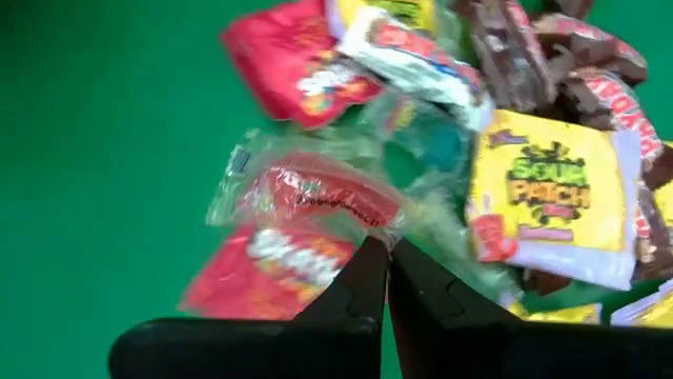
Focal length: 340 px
which of pixel (390, 278) and pixel (361, 78) does the camera see from farther away
Answer: pixel (361, 78)
Please tell me the depth of pixel (165, 153) as seen from the camera.
Answer: about 0.182m
When you look at this picture and think about how far things are from the camera, which would you say is nearer, pixel (221, 256) or pixel (487, 36)?
Answer: pixel (221, 256)
Not the pixel distance, the real one: how far is pixel (487, 36) from pixel (390, 278)?
Answer: about 0.178m
How far is pixel (114, 210) from me, looking through this camera?
Answer: about 0.171m
What's the depth of pixel (144, 58) in this frame?
Answer: about 0.196m
